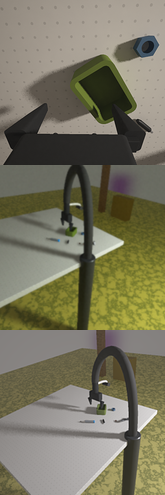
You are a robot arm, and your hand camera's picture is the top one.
The point at (56,102) farther than the nut @ (151,47) by?
Answer: 2.3 inches.
The plug @ (144,125) farther than the point at (8,54) by?
Answer: 1.3 inches.
The tray @ (101,89) farther than the point at (82,23) by?
Answer: 1.4 inches.
